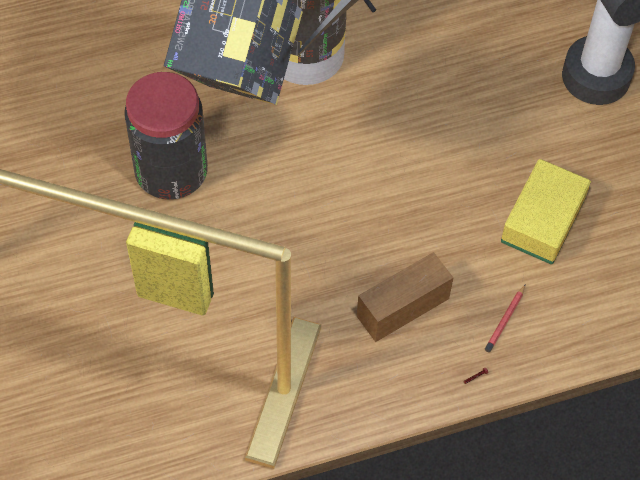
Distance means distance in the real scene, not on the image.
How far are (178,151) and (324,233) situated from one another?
0.602ft

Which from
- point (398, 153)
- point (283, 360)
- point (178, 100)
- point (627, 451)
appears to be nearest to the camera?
point (283, 360)

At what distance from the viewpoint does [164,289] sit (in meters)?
1.314

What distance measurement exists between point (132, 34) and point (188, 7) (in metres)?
0.456

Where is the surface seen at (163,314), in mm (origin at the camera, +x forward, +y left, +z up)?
(1536, 161, -77)

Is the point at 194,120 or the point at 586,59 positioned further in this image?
the point at 586,59

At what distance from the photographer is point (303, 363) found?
1498mm

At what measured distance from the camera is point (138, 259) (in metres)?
1.279

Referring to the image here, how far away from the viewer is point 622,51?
1617 mm

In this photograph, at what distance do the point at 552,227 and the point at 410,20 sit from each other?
12.96 inches

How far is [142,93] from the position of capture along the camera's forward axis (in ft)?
4.943

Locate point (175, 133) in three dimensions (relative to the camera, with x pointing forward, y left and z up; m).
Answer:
(1.495, 0.145, 0.107)

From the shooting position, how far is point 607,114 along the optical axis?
1.667 metres

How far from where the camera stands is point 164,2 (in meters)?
1.733

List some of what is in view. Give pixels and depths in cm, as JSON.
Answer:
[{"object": "block", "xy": [404, 296], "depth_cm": 149.7}]

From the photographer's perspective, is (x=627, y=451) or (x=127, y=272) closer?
(x=127, y=272)

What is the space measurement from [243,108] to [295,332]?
28.9cm

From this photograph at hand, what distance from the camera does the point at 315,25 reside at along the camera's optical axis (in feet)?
5.204
